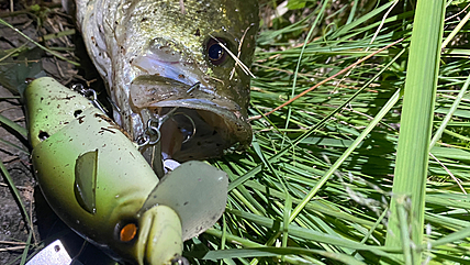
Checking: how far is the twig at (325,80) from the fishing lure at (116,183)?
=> 169mm
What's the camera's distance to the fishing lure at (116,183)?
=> 198mm
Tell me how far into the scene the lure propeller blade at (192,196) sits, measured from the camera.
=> 195mm
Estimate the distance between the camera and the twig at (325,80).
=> 312mm
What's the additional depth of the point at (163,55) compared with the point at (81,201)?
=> 51mm
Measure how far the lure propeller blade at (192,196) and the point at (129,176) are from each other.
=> 27mm
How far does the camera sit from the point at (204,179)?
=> 198mm
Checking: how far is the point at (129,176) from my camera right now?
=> 199mm
